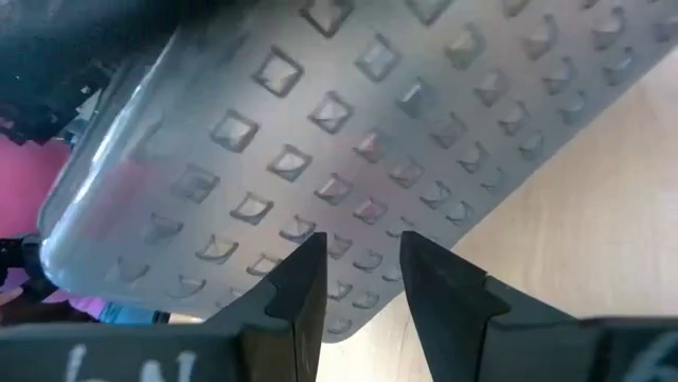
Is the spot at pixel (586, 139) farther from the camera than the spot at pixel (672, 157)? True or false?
True
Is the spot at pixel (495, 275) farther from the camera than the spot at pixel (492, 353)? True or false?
True
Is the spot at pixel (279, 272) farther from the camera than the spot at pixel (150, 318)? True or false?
False
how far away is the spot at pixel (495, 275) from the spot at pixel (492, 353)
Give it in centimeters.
11.7 centimetres
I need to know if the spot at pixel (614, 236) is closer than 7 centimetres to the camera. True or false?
False
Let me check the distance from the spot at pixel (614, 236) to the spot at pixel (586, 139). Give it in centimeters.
4.7 centimetres
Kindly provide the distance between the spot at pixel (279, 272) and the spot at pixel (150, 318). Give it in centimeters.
37.9 centimetres
